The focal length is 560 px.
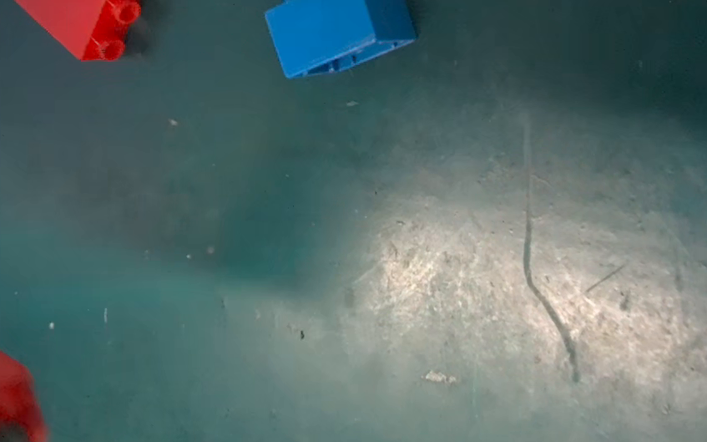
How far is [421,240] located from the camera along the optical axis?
0.657 feet

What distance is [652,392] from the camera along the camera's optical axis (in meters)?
0.175

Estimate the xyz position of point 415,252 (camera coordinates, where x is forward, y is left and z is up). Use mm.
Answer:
(202, -24, -10)

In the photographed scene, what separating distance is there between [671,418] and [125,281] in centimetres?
22.7

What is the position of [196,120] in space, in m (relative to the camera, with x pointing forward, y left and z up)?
(0.232, 0.058, 0.037)

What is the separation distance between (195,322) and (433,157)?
12.9 cm

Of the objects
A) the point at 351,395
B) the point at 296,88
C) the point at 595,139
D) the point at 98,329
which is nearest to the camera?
the point at 595,139

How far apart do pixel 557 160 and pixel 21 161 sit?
0.236 metres

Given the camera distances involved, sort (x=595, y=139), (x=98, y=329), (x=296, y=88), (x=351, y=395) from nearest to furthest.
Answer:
1. (x=595, y=139)
2. (x=296, y=88)
3. (x=351, y=395)
4. (x=98, y=329)

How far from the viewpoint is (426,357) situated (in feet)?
0.693

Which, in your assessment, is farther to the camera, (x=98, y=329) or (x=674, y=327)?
(x=98, y=329)

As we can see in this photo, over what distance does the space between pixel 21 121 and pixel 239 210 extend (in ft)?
0.371

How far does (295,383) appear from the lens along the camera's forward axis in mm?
242

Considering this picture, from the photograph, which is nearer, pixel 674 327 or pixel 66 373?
pixel 674 327

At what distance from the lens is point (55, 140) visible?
0.268 meters

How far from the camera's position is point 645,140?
0.516ft

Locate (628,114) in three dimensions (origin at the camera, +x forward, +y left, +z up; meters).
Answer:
(0.158, -0.084, 0.030)

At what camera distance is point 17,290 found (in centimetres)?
30.4

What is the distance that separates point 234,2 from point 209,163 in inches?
2.31

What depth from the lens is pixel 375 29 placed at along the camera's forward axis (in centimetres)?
15.8

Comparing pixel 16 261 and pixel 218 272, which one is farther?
pixel 16 261

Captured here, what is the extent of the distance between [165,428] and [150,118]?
5.25 inches

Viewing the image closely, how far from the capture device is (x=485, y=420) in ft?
0.677
